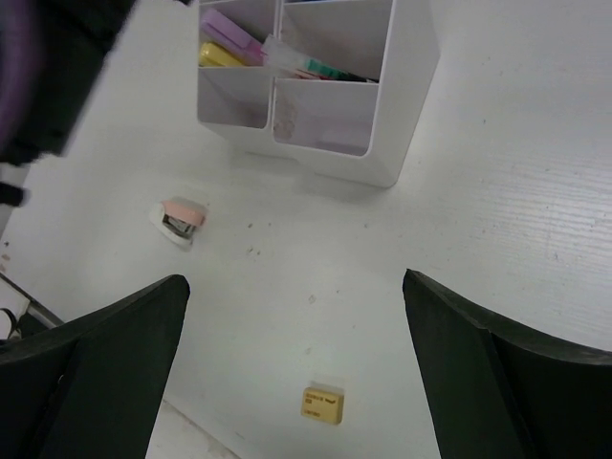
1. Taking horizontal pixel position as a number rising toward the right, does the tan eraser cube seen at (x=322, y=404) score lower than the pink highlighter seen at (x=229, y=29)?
No.
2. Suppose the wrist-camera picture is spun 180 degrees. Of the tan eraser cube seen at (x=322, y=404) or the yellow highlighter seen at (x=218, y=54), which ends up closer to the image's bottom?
The yellow highlighter.
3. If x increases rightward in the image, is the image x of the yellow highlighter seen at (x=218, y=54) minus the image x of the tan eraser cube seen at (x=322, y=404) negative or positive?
Negative.
